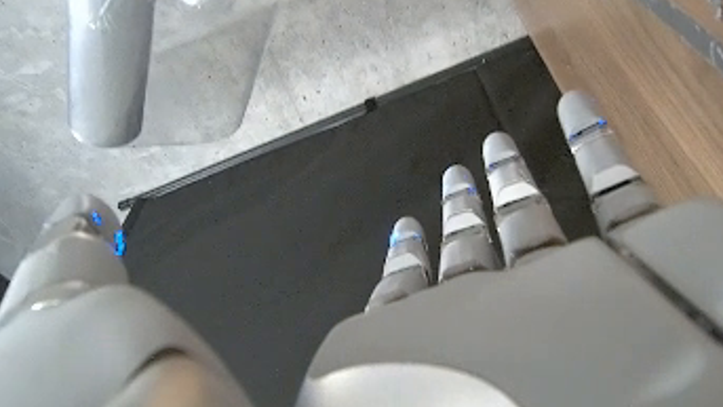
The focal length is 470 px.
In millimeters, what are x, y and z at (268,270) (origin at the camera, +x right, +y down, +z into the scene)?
(-135, 89, 711)

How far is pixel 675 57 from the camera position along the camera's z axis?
1.042 feet

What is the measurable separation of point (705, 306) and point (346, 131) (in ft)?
2.798

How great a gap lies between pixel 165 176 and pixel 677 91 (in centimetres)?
107.7

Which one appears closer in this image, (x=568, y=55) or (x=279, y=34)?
(x=568, y=55)

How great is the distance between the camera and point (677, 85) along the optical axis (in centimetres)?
32.2

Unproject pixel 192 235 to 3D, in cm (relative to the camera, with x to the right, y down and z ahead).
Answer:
(-29.9, 4.8, 86.6)

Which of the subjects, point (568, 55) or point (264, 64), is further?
point (264, 64)

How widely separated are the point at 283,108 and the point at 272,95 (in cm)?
3.5

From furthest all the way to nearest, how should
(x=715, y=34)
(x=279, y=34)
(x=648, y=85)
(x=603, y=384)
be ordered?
1. (x=279, y=34)
2. (x=648, y=85)
3. (x=715, y=34)
4. (x=603, y=384)

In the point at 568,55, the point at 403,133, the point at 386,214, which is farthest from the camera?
the point at 403,133

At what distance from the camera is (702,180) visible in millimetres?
326

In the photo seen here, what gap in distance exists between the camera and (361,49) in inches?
37.49

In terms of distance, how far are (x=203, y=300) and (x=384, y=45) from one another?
1.842 feet

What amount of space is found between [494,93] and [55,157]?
0.990 m

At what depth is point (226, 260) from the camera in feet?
2.538

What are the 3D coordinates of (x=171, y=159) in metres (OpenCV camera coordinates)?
(-0.440, -0.100, 1.118)

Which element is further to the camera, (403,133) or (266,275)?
(403,133)

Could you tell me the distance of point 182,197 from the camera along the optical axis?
0.981m

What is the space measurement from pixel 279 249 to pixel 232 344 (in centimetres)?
14.8

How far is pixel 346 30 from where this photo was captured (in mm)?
927

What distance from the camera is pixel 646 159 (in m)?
0.418

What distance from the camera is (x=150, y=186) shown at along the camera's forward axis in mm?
1169
